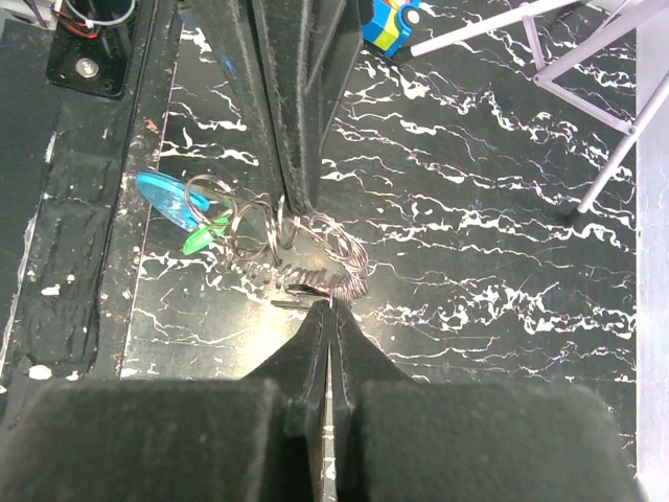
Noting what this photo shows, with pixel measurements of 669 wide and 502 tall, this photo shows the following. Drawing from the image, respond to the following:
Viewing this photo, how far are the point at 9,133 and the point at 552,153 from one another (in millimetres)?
675

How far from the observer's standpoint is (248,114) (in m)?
0.122

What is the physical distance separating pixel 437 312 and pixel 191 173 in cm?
33.4

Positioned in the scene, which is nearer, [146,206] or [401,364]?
[146,206]

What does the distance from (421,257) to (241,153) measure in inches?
9.88

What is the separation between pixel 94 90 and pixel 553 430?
50.2cm

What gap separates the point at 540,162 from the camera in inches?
23.53

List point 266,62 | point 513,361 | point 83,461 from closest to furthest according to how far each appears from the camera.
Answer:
1. point 83,461
2. point 266,62
3. point 513,361

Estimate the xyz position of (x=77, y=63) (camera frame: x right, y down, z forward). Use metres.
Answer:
(-0.262, -0.196, 0.413)

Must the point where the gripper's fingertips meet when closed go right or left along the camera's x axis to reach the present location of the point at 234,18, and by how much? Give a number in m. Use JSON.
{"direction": "left", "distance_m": 0.026}

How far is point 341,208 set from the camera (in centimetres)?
49.1

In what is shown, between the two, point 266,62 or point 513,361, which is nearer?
point 266,62

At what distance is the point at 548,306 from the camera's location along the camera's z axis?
0.574 m

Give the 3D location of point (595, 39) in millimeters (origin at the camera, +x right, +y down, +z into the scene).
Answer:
(310, -257, 482)

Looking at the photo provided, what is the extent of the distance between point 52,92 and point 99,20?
0.291 feet

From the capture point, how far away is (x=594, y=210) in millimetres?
622

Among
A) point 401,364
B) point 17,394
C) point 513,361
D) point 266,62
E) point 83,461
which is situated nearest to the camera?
point 83,461

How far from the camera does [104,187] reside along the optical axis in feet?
1.369

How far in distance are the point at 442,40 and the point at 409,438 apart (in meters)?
0.550

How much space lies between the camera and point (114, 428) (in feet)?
0.101

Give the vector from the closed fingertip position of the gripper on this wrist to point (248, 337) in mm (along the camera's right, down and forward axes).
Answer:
(-92, 69, 292)

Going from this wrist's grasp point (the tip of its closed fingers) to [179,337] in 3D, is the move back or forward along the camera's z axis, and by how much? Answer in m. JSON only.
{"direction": "forward", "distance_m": 0.271}

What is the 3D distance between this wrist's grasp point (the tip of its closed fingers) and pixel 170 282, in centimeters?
32.2

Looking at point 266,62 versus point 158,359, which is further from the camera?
point 158,359

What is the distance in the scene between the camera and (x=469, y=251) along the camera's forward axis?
54.2cm

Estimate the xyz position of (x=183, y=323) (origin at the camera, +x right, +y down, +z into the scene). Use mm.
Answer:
(-157, 71, 423)

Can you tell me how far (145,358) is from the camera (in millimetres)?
408
